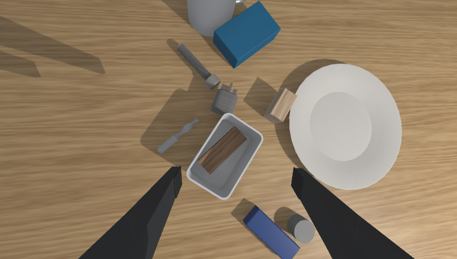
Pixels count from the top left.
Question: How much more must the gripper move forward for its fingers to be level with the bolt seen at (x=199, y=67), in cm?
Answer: 20.1 cm

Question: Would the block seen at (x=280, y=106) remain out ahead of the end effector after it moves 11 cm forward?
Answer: yes

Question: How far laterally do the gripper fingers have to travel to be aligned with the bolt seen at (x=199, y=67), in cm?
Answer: left by 5.5 cm

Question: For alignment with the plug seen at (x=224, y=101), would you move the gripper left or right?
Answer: left

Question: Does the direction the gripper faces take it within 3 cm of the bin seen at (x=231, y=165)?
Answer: no

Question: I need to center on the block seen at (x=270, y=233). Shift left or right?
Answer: right

